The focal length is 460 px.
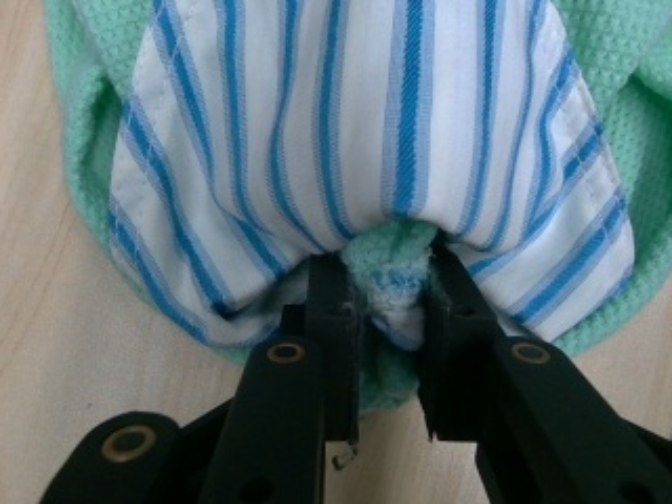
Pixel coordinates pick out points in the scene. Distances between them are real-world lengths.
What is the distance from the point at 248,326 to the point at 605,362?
0.295 ft

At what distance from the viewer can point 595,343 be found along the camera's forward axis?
109 millimetres

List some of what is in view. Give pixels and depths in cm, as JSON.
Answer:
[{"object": "white panel", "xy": [368, 135], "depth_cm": 7.1}]

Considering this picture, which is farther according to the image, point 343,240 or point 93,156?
point 93,156

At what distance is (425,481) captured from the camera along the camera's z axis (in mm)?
113

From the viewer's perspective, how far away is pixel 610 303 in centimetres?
9.2

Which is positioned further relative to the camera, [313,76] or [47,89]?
[47,89]

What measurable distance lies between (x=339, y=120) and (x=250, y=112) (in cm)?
1.9

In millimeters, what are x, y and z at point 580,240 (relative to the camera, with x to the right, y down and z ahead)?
(47, -2, 86)

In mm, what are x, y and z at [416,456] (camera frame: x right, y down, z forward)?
(20, 51, 114)

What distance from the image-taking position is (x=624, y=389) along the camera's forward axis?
4.50 inches

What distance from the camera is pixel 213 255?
0.292ft

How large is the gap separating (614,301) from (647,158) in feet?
0.100

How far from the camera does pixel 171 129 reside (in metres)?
0.085

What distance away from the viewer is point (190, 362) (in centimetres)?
11.4

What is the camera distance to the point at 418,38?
0.225 feet

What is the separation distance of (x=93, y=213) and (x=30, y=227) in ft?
0.060
